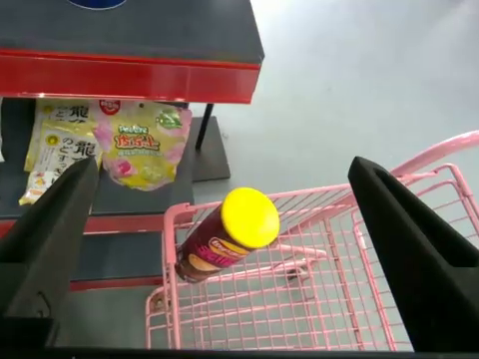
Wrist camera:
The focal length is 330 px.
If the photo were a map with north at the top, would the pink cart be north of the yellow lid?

no

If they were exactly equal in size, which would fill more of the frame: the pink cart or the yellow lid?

the yellow lid

